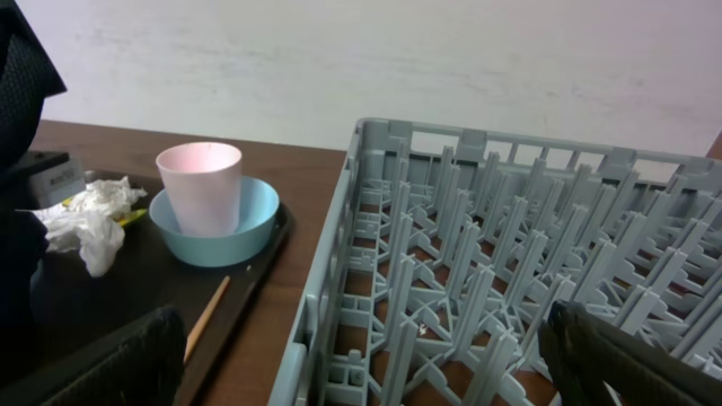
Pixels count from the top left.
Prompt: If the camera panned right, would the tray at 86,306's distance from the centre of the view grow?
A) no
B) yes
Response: B

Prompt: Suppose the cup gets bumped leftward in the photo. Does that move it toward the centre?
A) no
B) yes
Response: A

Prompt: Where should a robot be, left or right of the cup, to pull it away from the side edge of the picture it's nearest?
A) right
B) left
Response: A

